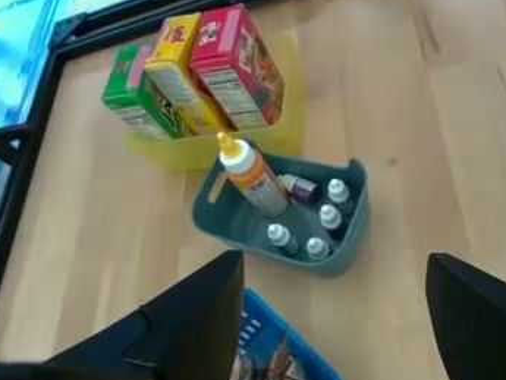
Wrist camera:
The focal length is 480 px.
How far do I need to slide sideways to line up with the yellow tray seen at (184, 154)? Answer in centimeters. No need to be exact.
13 centimeters left
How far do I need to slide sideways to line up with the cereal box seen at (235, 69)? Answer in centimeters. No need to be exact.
6 centimeters left
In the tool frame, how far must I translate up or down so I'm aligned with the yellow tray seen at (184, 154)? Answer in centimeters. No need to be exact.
8 centimeters down
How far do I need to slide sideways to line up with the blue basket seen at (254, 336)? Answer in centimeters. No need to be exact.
4 centimeters left
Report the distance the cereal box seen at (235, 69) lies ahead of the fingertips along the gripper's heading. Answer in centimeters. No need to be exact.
36 centimeters
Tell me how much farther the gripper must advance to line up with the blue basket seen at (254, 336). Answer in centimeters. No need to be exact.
25 centimeters
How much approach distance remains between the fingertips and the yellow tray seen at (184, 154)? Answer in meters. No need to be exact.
0.40 meters
